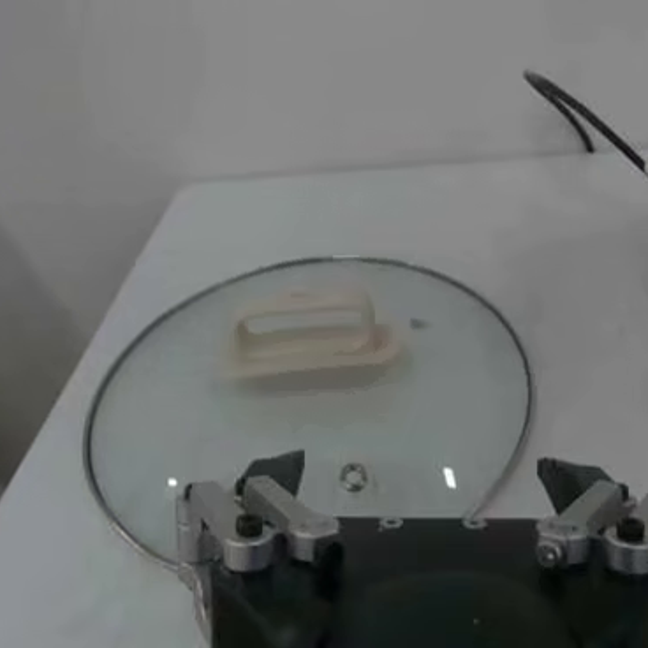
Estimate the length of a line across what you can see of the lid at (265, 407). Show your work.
Physical size: about 28.2 cm
Opposite edges: (85, 437), (526, 364)
Size in pixels = sqrt((526 - 85)^2 + (437 - 364)^2) = 447 px
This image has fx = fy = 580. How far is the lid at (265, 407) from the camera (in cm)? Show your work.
Depth = focal length * physical size / size in pixels = 580 * 28.2 / 447 = 36.6 cm
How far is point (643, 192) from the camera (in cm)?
55.5
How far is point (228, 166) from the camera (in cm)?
62.5
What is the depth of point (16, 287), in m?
0.696
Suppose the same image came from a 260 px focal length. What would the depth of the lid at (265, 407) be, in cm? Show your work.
Depth = focal length * physical size / size in pixels = 260 * 28.2 / 447 = 16.4 cm
